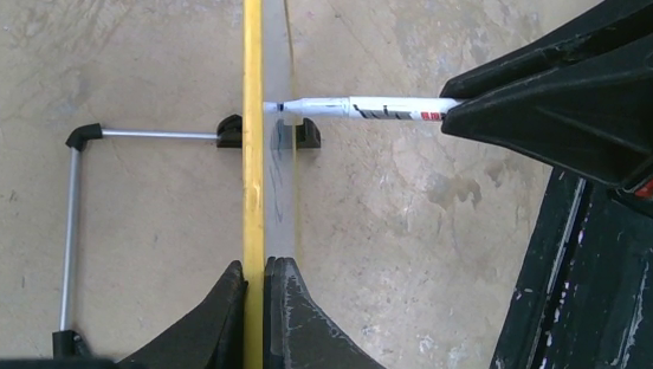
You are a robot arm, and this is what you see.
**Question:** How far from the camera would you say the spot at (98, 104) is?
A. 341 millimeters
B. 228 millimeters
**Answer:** A

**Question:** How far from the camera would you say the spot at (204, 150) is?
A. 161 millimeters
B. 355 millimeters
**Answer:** B

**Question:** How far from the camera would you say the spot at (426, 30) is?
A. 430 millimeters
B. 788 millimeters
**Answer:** A

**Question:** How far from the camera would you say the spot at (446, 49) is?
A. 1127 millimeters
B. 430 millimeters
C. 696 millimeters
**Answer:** B

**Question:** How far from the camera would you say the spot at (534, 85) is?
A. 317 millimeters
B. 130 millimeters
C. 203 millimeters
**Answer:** C

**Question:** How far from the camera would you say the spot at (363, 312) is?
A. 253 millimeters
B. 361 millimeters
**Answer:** B

